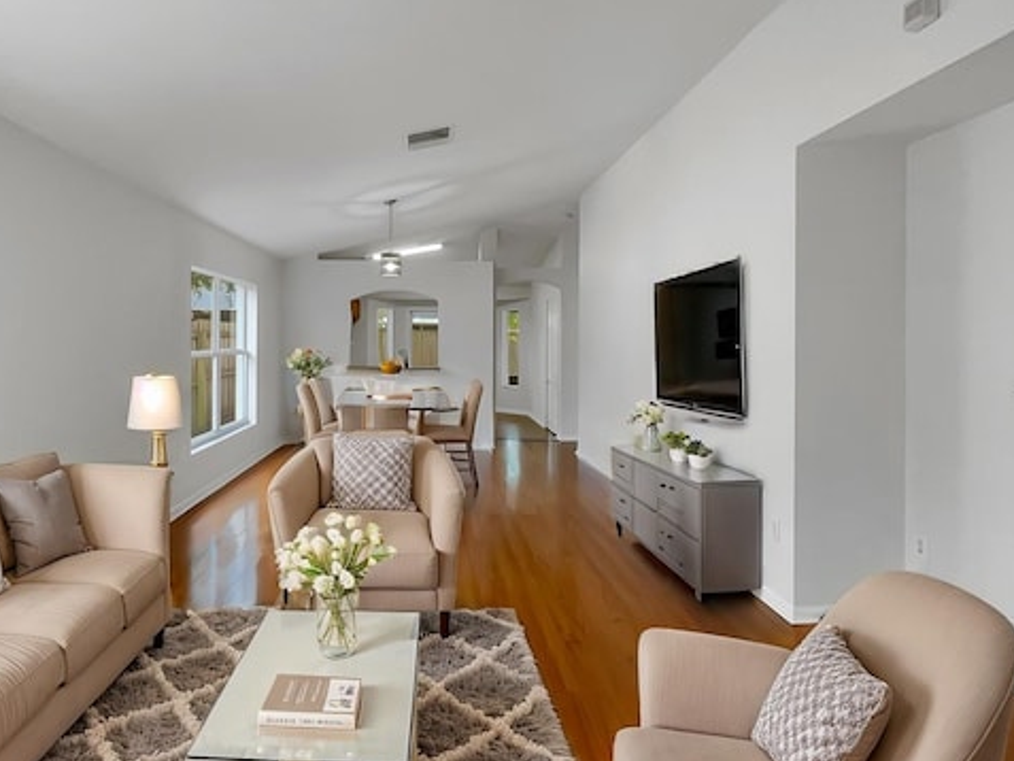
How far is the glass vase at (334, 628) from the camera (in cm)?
213.1
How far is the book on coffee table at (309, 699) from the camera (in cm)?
173.9
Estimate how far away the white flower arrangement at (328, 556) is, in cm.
210.5
